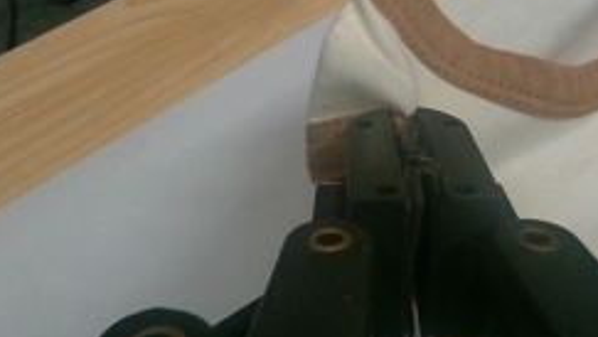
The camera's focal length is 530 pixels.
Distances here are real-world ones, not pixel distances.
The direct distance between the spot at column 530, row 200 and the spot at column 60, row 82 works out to 21.4 cm.
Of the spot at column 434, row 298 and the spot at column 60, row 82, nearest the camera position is the spot at column 434, row 298.
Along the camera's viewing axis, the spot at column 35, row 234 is 19.2 cm out.
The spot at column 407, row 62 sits 11.8 cm from the camera.
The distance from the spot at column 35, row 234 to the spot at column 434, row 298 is 15.8 cm.
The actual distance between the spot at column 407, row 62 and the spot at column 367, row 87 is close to 1.2 cm.
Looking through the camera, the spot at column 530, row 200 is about 13.4 cm away.
